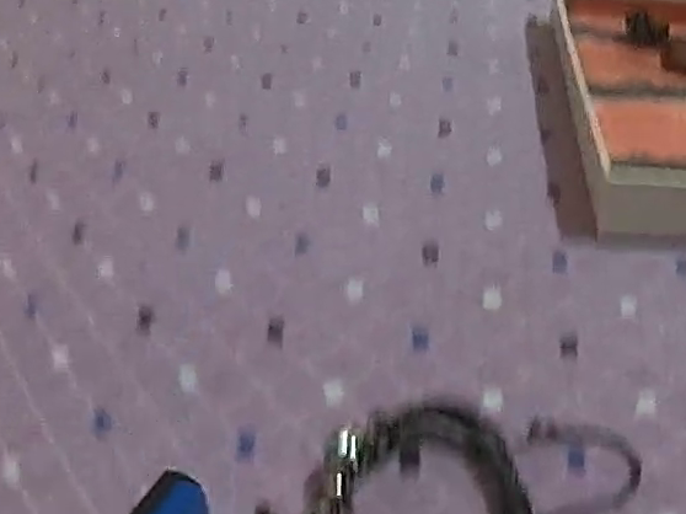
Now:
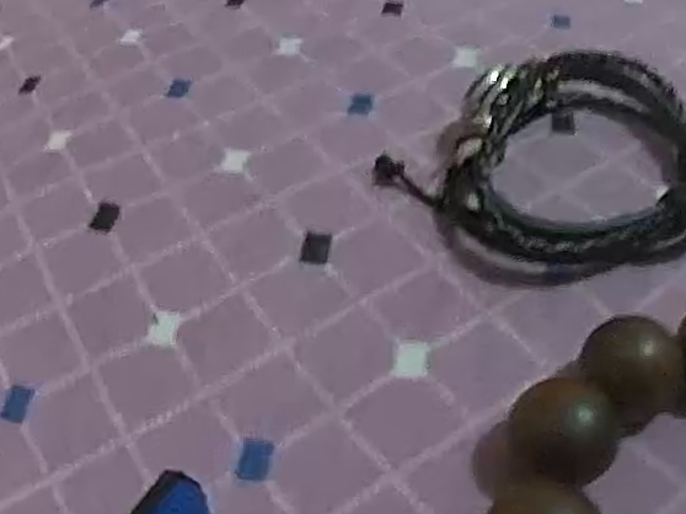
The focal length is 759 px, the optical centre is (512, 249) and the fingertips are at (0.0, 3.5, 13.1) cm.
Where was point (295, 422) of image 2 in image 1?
out of view
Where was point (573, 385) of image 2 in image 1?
out of view
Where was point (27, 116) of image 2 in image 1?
out of view
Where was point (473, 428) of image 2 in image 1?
out of view
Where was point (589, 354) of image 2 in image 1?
out of view
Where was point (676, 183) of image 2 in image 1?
out of view
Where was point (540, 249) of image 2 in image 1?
out of view
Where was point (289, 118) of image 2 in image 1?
[190, 460]
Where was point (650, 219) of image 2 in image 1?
out of view
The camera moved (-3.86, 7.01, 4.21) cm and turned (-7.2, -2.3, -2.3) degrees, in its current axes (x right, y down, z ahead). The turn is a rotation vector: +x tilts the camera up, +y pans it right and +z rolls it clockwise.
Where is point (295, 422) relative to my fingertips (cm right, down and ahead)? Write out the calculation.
Match in image 1: out of view, so can't triangulate
Depth ≈ 13.6 cm
Right of the camera ≈ -4.1 cm
Down from the camera ≈ 3.3 cm
Offset = (right, down, depth) − fingertips = (-4.1, 3.3, 13.6) − (0.0, 3.5, 13.1) = (-4.1, -0.2, 0.5) cm
Would the fingertips close on that exact spot? maybe
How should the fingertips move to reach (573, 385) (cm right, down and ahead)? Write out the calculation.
Match in image 1: out of view, so can't triangulate
Depth ≈ 12.6 cm
Right of the camera = (x − centre x) × depth ÷ focal length = (573 − 512) × 12.6 ÷ 759 = 1.0 cm
Down from the camera = (y − centre y) × depth ÷ focal length = (385 − 249) × 12.6 ÷ 759 = 2.3 cm
Offset = (right, down, depth) − fingertips = (1.0, 2.3, 12.6) − (0.0, 3.5, 13.1) = (1.0, -1.2, -0.5) cm
Would the fingertips close on that exact spot? maybe
